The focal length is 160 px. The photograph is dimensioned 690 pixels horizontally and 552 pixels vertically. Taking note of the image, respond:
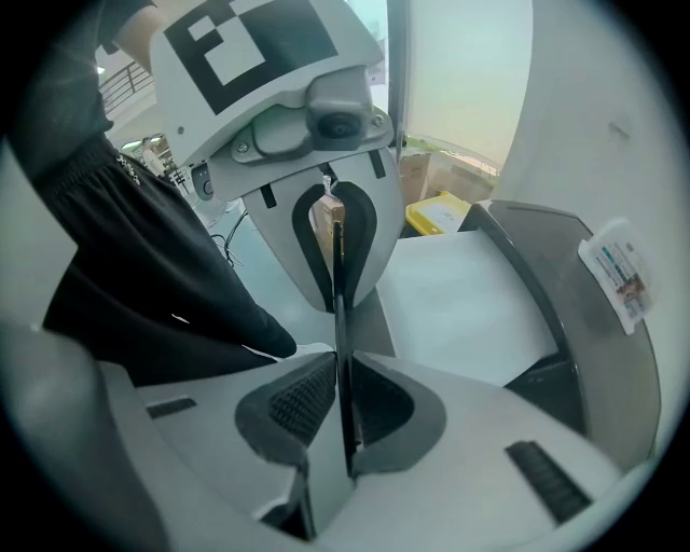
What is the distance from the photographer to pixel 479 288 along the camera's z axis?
0.144 meters

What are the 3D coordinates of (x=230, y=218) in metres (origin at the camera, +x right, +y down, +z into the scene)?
(-1.461, -0.709, 1.723)

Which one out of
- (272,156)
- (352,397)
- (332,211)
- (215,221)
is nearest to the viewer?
(272,156)

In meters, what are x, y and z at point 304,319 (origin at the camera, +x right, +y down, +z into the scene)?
(-0.279, 0.300, 1.039)

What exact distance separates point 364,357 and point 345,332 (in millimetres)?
26

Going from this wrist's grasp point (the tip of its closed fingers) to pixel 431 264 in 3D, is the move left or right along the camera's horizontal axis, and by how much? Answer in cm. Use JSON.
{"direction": "right", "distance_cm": 9.5}

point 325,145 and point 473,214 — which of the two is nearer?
point 325,145

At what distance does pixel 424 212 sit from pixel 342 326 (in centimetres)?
69.8

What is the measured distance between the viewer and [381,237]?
3.77 inches

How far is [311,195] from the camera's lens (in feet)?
0.264

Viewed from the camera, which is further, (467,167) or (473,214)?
(467,167)

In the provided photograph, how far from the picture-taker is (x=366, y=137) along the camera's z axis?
0.222 feet

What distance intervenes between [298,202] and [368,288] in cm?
7.0

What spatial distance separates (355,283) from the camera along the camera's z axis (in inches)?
4.21

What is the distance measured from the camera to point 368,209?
0.295 feet

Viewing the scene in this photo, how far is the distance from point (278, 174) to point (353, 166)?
0.038 metres

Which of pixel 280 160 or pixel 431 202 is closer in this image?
pixel 280 160

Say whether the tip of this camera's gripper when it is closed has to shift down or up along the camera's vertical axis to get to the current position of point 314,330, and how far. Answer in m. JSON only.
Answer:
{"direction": "down", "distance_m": 0.303}

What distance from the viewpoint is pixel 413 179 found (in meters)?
0.897

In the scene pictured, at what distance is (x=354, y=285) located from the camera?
0.353 ft

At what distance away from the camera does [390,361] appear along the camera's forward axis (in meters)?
0.090

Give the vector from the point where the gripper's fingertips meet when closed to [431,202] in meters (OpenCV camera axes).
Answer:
(0.418, -0.403, 0.585)

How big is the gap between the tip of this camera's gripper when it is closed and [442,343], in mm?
97

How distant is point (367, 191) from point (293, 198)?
39mm

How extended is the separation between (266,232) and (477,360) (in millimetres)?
201

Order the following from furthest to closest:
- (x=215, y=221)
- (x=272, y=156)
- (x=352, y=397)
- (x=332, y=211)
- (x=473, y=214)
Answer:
(x=215, y=221) → (x=332, y=211) → (x=473, y=214) → (x=352, y=397) → (x=272, y=156)

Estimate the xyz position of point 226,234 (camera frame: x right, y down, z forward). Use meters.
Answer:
(-1.352, -0.455, 1.566)
